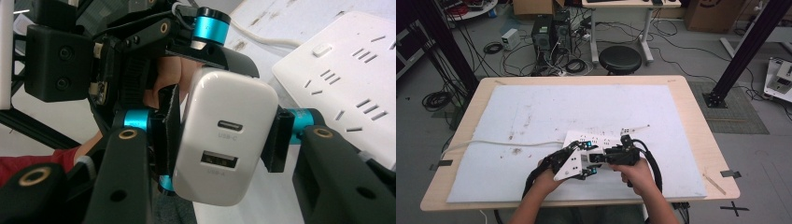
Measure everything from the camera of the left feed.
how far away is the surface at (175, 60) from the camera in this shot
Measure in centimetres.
Close to 15.8 cm.
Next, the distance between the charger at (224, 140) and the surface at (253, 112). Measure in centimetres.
Just about 1.6 cm.
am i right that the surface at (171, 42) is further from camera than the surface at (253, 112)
yes
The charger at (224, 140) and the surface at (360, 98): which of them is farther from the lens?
The surface at (360, 98) is more distant.
